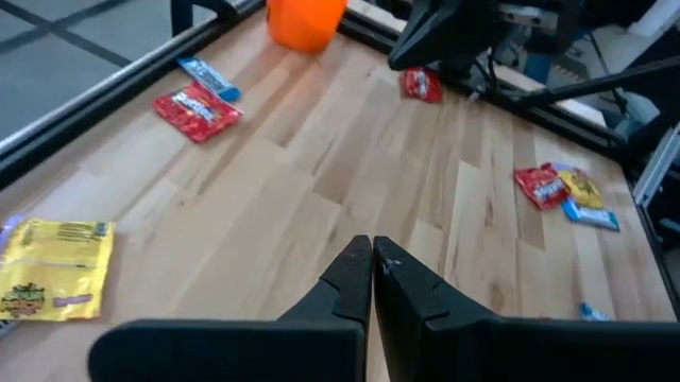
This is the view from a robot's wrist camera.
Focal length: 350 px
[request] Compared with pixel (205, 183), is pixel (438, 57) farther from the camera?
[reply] No.
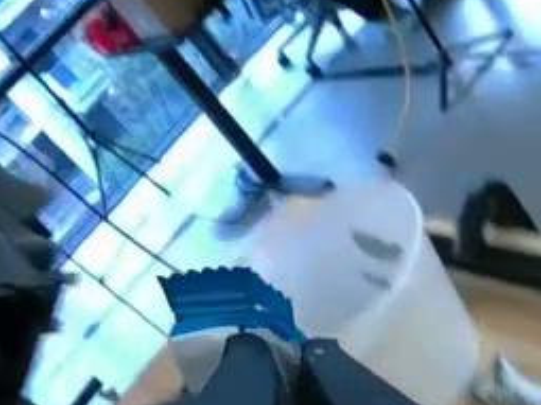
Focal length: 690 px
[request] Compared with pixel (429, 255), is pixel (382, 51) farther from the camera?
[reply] Yes.
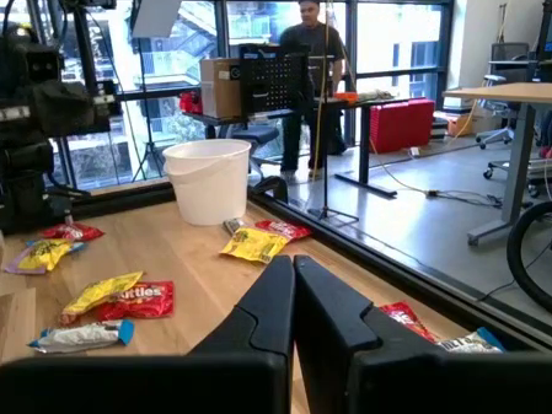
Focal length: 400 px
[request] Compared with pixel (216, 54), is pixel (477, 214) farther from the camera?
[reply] No.
